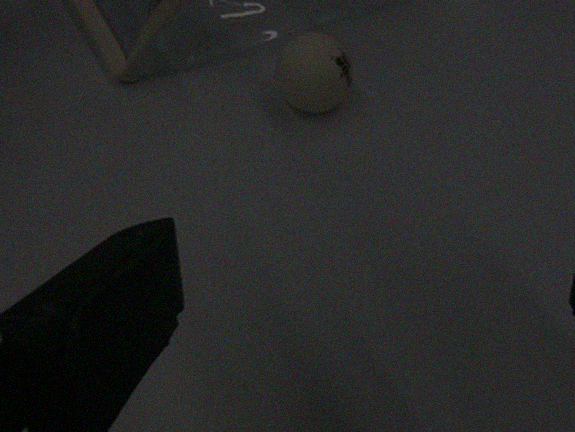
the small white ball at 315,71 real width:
3.8 cm
